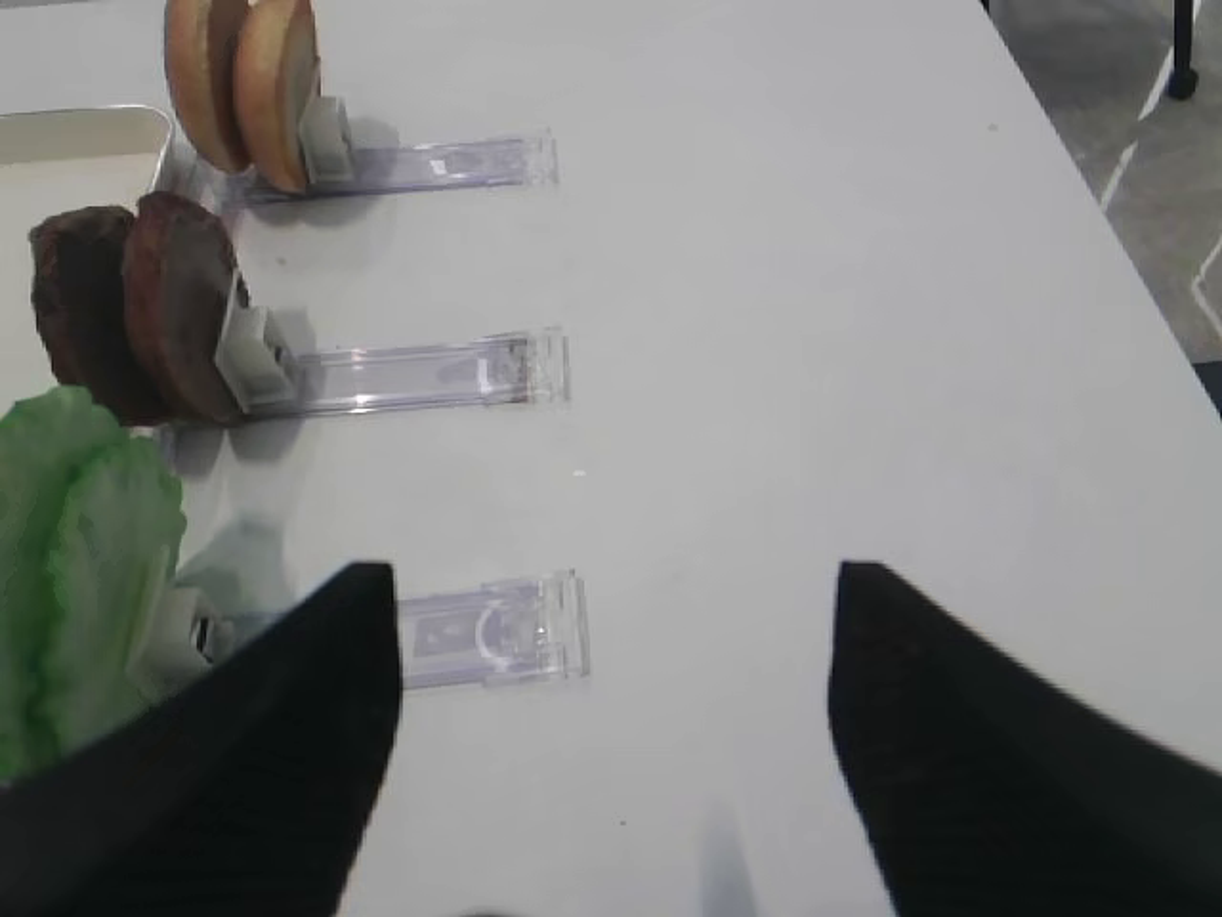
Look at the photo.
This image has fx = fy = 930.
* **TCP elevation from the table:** 8.0 in
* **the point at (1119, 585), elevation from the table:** 0.0 in
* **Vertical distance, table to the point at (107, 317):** 2.9 in
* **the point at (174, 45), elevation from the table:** 3.6 in
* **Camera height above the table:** 12.5 in
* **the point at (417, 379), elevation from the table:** 0.0 in
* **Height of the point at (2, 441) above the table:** 4.9 in
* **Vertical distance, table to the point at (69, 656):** 3.5 in
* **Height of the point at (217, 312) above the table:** 1.9 in
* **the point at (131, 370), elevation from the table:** 2.2 in
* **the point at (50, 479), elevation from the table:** 4.2 in
